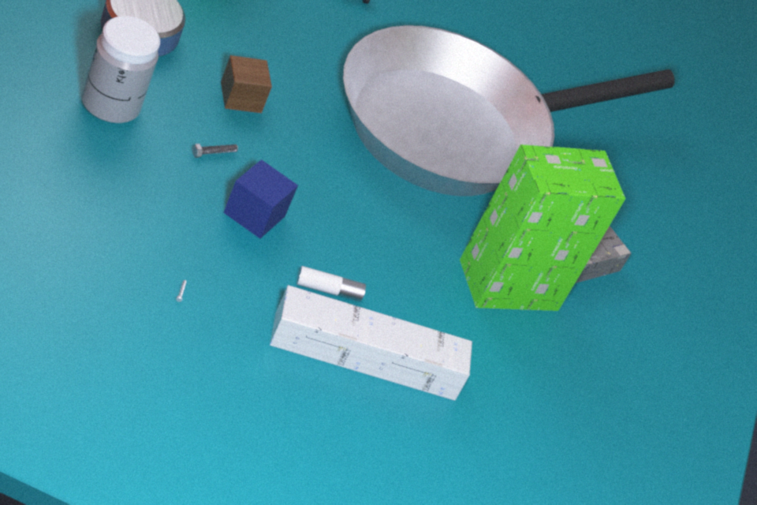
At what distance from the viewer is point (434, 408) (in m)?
1.750

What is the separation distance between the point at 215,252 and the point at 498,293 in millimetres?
284

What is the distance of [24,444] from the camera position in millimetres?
1570

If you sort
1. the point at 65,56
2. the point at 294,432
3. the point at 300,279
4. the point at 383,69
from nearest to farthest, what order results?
the point at 294,432, the point at 300,279, the point at 65,56, the point at 383,69

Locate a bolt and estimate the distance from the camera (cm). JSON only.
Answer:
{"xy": [213, 149], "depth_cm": 187.7}

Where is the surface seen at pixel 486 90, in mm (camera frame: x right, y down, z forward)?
(121, -181, 2085)

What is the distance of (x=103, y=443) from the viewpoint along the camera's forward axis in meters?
1.598

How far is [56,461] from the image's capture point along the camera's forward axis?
61.76 inches

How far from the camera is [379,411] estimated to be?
67.91 inches

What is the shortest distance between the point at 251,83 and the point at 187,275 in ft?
0.837

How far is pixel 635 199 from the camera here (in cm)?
205.8

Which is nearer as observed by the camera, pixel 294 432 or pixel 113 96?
pixel 294 432

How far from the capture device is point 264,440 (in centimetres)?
165.7

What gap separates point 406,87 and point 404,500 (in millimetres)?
561

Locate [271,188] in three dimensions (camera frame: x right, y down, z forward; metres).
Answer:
(-0.104, -0.062, 1.813)

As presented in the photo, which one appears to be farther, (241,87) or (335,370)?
(241,87)

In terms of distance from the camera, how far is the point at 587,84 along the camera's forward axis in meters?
2.174

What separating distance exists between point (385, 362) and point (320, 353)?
0.061 meters

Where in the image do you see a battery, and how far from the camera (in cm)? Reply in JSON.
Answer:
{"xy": [330, 283], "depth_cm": 179.4}
